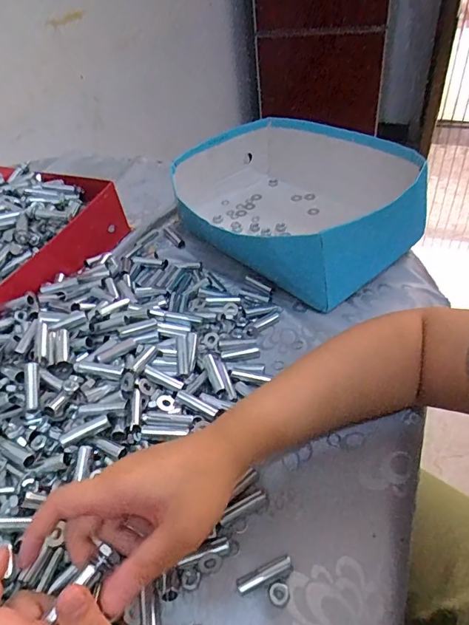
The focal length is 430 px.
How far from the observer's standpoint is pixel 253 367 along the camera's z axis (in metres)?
0.420

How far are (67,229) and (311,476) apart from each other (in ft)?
1.256

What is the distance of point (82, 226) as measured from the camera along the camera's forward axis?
529 millimetres

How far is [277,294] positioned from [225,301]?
2.39 inches

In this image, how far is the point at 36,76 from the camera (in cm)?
101.0

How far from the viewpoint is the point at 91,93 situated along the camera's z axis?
125.5 cm

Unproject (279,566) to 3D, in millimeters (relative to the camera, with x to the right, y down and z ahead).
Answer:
(31, 173, 293)

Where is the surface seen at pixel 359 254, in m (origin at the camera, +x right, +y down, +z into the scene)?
(0.131, -0.061, 0.454)

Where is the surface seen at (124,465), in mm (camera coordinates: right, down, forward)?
(-68, 94, 266)

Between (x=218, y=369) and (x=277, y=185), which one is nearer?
(x=218, y=369)

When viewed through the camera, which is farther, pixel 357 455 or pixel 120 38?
pixel 120 38

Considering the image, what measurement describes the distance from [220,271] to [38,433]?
286 millimetres

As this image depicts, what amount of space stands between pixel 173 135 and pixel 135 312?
1.129 meters

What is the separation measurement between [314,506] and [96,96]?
4.330ft

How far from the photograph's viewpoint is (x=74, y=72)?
1.090m

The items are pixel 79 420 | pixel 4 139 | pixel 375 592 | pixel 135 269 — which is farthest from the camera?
pixel 4 139

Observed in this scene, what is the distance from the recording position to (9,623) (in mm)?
212

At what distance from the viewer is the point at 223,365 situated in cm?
42.4

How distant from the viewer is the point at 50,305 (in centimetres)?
45.2

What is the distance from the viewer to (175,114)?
134.6cm

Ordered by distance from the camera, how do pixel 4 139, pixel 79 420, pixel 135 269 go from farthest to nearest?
pixel 4 139 > pixel 135 269 > pixel 79 420

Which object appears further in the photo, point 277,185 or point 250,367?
point 277,185

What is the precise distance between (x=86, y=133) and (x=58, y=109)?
0.103 metres
